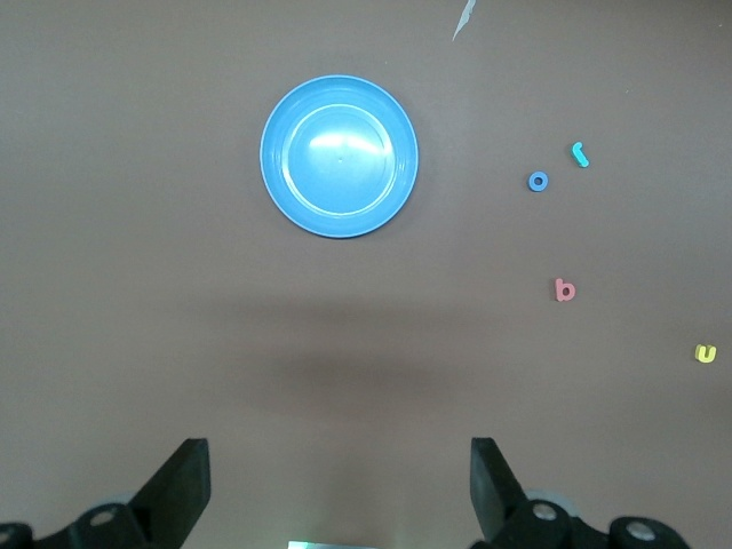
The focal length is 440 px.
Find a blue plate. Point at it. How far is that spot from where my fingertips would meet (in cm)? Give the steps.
Where the fingertips would meet: at (341, 447), depth ≈ 16.4 cm
Blue plate: at (339, 157), depth ≈ 57.0 cm
Forward = object depth - fingertip depth = 57.0 - 16.4 = 40.6 cm
Right of the fingertips ≈ -2.9 cm
Down from the fingertips ≈ -21.9 cm
Straight-line distance = √(forward² + right² + down²) = √(40.6² + (-2.9)² + (-21.9)²) = 46.2 cm
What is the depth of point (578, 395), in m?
0.631
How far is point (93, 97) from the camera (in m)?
0.560
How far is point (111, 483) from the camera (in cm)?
65.7
